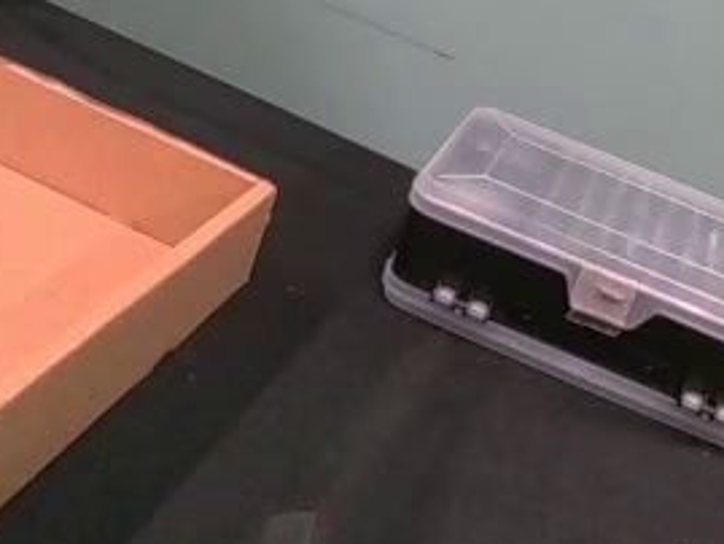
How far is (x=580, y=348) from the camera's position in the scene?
0.37 meters

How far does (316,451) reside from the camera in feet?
1.04

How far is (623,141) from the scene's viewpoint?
704mm

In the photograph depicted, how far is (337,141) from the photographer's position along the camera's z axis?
1.561 ft

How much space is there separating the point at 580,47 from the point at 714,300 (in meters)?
0.37

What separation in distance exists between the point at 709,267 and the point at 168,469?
199 mm

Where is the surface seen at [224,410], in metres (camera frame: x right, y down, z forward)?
(-0.039, 0.040, 0.320)

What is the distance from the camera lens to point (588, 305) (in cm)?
35.8

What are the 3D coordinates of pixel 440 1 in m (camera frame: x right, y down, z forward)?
(0.054, -0.187, 0.716)

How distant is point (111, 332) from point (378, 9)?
50.6 centimetres

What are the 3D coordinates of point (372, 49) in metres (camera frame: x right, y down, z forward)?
(0.009, -0.160, 0.753)

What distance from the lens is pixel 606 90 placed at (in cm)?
69.3

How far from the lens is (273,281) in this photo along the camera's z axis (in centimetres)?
37.8

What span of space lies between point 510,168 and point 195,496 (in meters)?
0.17

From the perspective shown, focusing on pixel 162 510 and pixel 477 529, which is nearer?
pixel 162 510

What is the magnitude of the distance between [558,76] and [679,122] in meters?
0.09

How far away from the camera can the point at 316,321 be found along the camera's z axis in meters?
0.37

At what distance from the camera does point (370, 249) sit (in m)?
0.41

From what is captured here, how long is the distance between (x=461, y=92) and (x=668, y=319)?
0.42 meters
